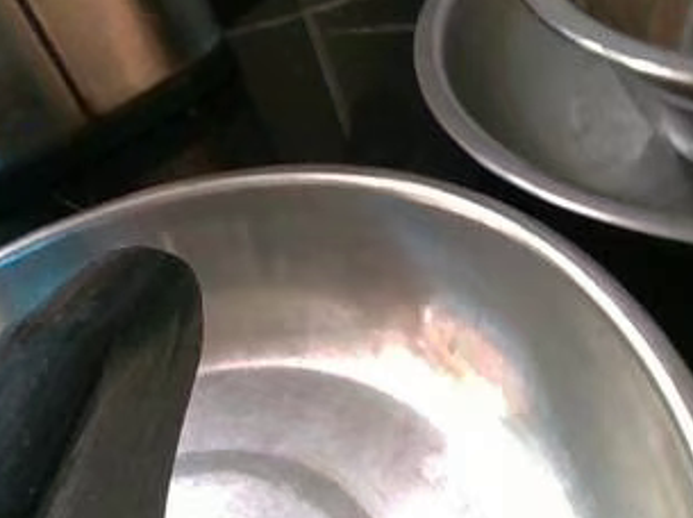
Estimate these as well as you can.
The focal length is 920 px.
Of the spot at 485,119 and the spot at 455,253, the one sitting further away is the spot at 485,119.
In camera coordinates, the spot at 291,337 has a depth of seven inches.
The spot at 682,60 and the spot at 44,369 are four inches apart.
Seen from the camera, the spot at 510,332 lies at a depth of six inches.
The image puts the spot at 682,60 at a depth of five inches.
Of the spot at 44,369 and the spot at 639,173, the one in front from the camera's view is the spot at 44,369.
